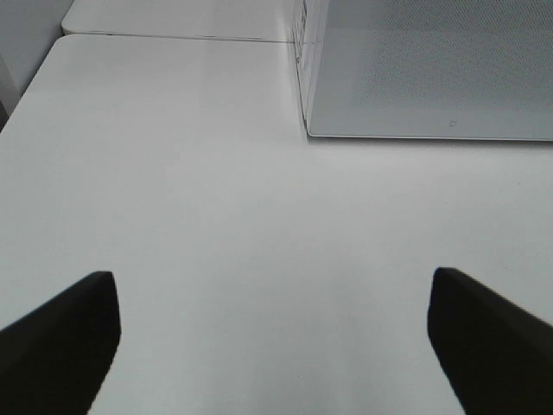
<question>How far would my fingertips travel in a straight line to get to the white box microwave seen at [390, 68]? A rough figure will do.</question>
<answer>387mm</answer>
